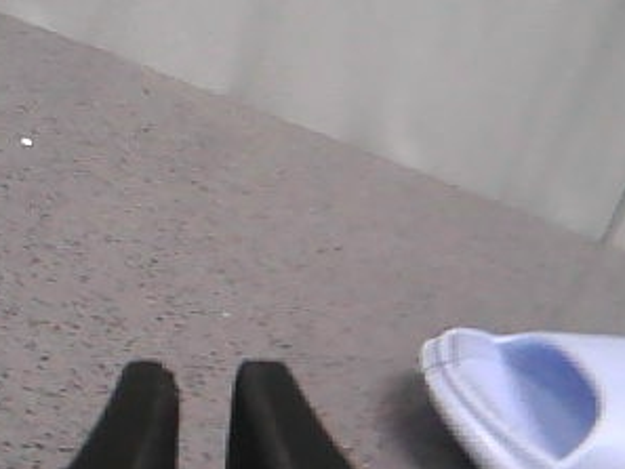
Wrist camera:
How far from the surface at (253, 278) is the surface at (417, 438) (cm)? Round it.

10 centimetres.

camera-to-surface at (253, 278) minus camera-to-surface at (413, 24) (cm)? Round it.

-21 centimetres.

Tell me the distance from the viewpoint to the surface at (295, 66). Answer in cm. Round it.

64 centimetres.

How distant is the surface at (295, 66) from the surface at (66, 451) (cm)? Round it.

40 centimetres.

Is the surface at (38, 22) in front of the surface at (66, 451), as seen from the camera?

No.

